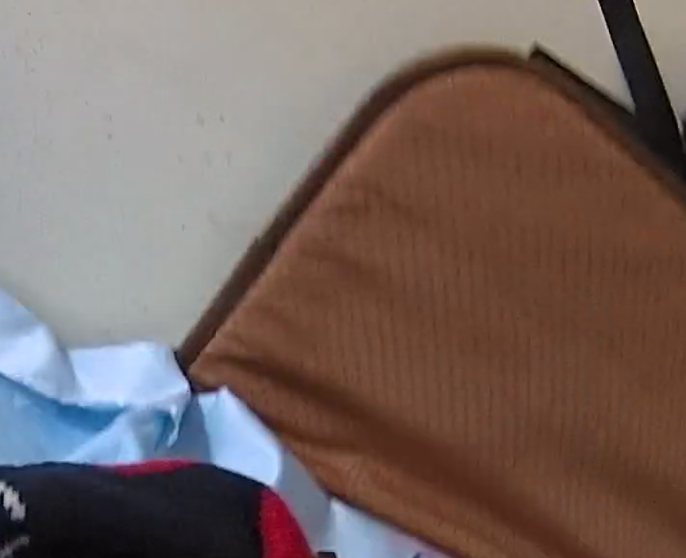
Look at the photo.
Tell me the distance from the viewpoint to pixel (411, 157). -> 0.263 metres
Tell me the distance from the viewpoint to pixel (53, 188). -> 0.257 metres
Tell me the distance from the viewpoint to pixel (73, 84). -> 0.247 metres
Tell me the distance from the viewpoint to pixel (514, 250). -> 0.271 metres
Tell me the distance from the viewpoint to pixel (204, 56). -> 0.243 metres
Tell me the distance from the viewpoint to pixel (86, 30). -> 0.242 metres
